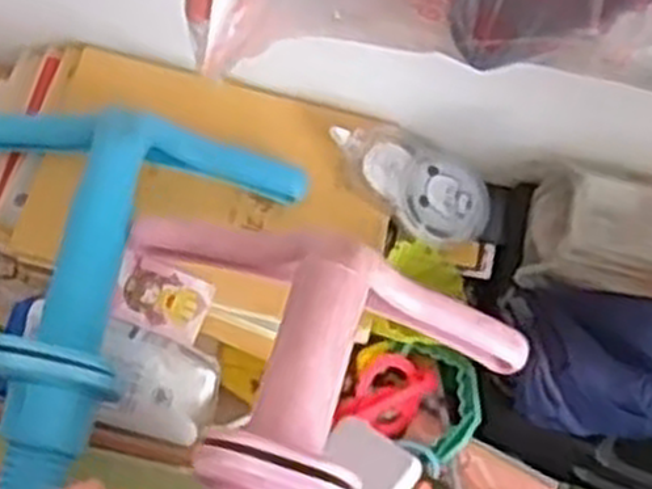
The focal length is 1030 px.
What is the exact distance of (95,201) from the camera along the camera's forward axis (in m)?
0.54

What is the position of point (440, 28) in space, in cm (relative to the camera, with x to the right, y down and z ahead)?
(4.5, -8.7, 41.7)

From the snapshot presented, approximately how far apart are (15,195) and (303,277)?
0.23 m

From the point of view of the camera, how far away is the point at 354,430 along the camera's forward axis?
22.72 inches

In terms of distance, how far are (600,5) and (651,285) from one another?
278 mm

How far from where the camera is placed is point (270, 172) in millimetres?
612

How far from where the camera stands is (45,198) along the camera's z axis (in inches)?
23.81

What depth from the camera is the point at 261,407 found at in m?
0.45

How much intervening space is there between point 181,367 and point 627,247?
0.27 metres

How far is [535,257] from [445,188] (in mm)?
67

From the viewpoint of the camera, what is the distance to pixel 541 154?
65.8cm

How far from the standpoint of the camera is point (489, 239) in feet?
2.15

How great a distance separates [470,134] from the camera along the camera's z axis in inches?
25.95

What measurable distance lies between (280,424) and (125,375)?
15.4cm

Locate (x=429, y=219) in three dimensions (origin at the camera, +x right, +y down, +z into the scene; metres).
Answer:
(0.061, -0.016, 0.637)

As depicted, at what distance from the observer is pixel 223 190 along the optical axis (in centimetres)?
62.6

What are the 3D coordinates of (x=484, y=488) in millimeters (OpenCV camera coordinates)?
(90, 141, 618)
